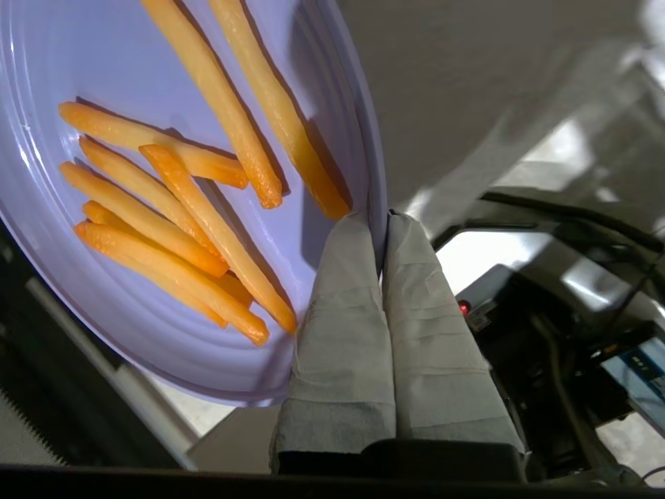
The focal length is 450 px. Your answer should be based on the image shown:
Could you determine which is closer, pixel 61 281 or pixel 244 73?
pixel 244 73

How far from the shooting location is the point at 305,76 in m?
0.124

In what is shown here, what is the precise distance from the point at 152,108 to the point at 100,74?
26 millimetres

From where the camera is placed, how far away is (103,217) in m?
0.185

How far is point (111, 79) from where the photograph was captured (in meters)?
0.166

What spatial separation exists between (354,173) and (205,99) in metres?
0.054

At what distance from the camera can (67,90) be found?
0.178 m

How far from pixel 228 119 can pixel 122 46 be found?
56 mm

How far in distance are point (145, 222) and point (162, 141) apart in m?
0.034

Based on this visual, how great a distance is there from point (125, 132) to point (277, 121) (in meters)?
0.073

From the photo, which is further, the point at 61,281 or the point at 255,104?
the point at 61,281

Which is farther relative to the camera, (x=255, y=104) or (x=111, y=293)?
(x=111, y=293)

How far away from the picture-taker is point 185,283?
6.67 inches

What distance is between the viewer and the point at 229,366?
0.602ft

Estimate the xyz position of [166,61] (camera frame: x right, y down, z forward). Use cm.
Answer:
(-5.7, -6.4, 15.1)

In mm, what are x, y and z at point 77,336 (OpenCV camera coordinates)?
(-221, 75, 382)

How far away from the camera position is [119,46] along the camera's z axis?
0.158m

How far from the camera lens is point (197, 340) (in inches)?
7.55

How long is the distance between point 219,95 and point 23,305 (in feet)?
1.190

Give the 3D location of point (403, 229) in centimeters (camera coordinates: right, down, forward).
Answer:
(1.8, -0.5, 11.3)

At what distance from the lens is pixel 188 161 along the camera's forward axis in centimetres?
15.7
